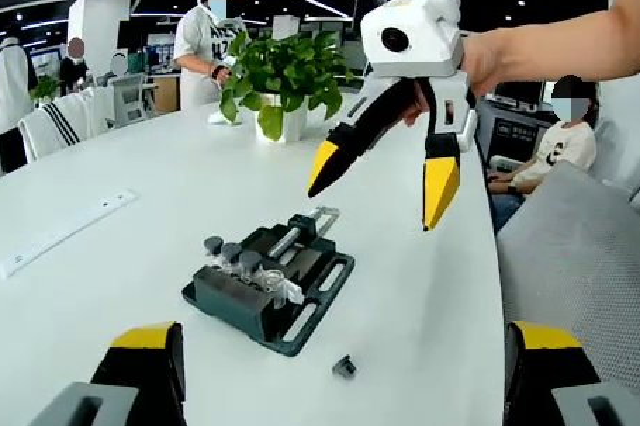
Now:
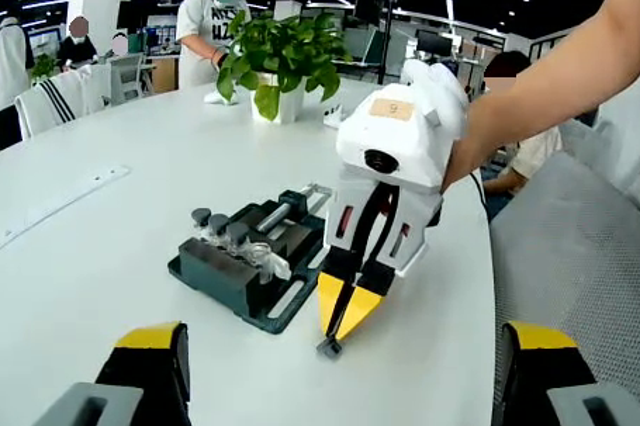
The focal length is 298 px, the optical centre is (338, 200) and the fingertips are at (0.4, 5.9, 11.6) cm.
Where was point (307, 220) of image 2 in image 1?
[316, 242]
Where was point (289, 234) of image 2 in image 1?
[300, 258]
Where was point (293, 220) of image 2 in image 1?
[303, 243]
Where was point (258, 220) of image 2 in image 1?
[269, 245]
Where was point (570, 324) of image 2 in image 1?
[575, 333]
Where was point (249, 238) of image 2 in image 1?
[262, 266]
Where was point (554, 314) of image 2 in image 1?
[560, 322]
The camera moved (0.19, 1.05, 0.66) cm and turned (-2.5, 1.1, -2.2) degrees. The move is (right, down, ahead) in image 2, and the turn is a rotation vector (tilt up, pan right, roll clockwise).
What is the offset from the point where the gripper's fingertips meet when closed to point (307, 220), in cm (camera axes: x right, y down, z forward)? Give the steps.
Match in image 1: (316, 242)
Lens distortion: small
Corrected for the turn = (316, 242) rotated by (2.5, -1.1, 2.2) degrees = (309, 228)
Shift in y = 228 - 220 = 8 px, too small to triangulate
Estimated depth: about 33.0 cm
Right of the camera = (x - centre x) * depth / focal length = (307 - 338) * 33.0 / 298 = -3.4 cm
Down from the camera = (y - centre y) * depth / focal length = (220 - 200) * 33.0 / 298 = 2.2 cm
From the fingertips = (right, down, depth) - fingertips = (-3.4, 2.2, 33.0) - (0.4, 5.9, 11.6) = (-3.8, -3.7, 21.4) cm
Between the fingers? no
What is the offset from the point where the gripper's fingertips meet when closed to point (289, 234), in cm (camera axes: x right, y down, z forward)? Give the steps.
Match in image 1: (300, 258)
Lens distortion: small
Corrected for the turn = (300, 258) rotated by (2.5, -1.1, 2.2) degrees = (293, 243)
Shift in y = 243 - 234 = 9 px, too small to triangulate
Estimated depth: about 30.2 cm
Right of the camera = (x - centre x) * depth / focal length = (289 - 338) * 30.2 / 298 = -5.0 cm
Down from the camera = (y - centre y) * depth / focal length = (234 - 200) * 30.2 / 298 = 3.4 cm
From the fingertips = (right, down, depth) - fingertips = (-5.0, 3.4, 30.2) - (0.4, 5.9, 11.6) = (-5.4, -2.5, 18.6) cm
Between the fingers? no
